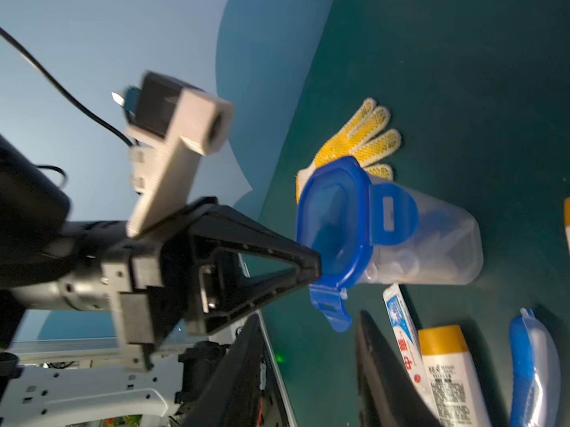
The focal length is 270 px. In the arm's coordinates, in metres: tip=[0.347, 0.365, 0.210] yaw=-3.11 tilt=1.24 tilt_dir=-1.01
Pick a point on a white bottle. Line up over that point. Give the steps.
White bottle: pixel (456, 390)
Going straight down, the gripper lands at: (526, 335)
Offset right in the picture ≈ -0.056 m
Offset up in the picture ≈ -0.034 m
Picture right, in the arm's axes = (cos(yaw), sin(yaw)) = (cos(-3.11), sin(-3.11)) = (-1.000, -0.032)
Picture up, in the arm's axes = (-sin(yaw), cos(yaw)) = (0.032, -1.000)
Move = offset right × picture right + offset up × picture up = -0.056 × (-1.000, -0.032) + (-0.034) × (0.032, -1.000) = (0.055, 0.036) m
Target = tip + move = (0.347, 0.365) + (0.055, 0.036) = (0.402, 0.401) m
Distance to move = √(0.055² + 0.036²) = 0.066 m
Lined up already (within 0.02 m)? 0.066 ≥ 0.02, so no
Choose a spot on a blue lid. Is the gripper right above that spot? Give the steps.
Blue lid: pixel (340, 202)
Going straight down, the gripper lands at: (526, 335)
Offset right in the picture ≈ -0.036 m
Offset up in the picture ≈ 0.073 m
Picture right, in the arm's axes = (cos(yaw), sin(yaw)) = (cos(-3.11), sin(-3.11)) = (-1.000, -0.032)
Picture up, in the arm's axes = (-sin(yaw), cos(yaw)) = (0.032, -1.000)
Move = offset right × picture right + offset up × picture up = -0.036 × (-1.000, -0.032) + 0.073 × (0.032, -1.000) = (0.038, -0.072) m
Target = tip + move = (0.347, 0.365) + (0.038, -0.072) = (0.385, 0.293) m
Distance to move = √(0.038² + (-0.072)²) = 0.081 m
Lined up (within 0.02 m)? 0.081 ≥ 0.02, so no
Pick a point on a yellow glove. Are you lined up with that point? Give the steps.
Yellow glove: pixel (348, 143)
Going straight down, the gripper lands at: (526, 335)
Offset right in the picture ≈ -0.158 m
Offset up in the picture ≈ 0.243 m
Picture right, in the arm's axes = (cos(yaw), sin(yaw)) = (cos(-3.11), sin(-3.11)) = (-1.000, -0.032)
Picture up, in the arm's axes = (-sin(yaw), cos(yaw)) = (0.032, -1.000)
Move = offset right × picture right + offset up × picture up = -0.158 × (-1.000, -0.032) + 0.243 × (0.032, -1.000) = (0.166, -0.238) m
Target = tip + move = (0.347, 0.365) + (0.166, -0.238) = (0.513, 0.127) m
Distance to move = √(0.166² + (-0.238)²) = 0.290 m
Lined up (within 0.02 m)? 0.290 ≥ 0.02, so no
